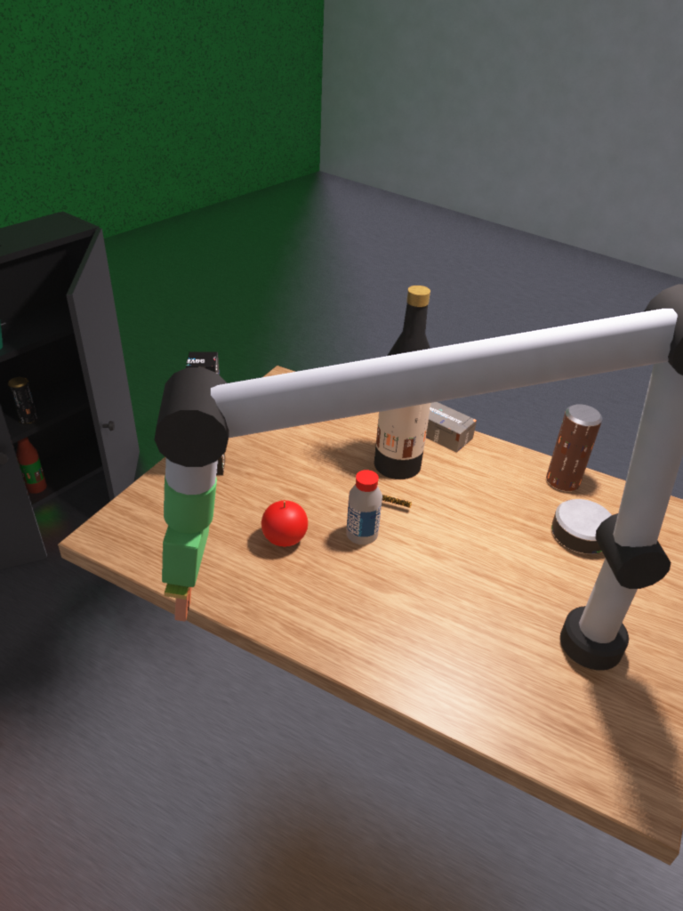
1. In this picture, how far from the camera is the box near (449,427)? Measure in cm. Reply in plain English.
Roughly 114.0cm.
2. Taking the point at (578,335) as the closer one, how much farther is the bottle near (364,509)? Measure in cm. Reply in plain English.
37.2cm farther.
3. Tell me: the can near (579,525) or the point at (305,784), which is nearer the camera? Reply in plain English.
The can near (579,525) is closer to the camera.
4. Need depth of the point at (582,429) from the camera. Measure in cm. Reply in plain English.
I'd estimate 100.9cm.
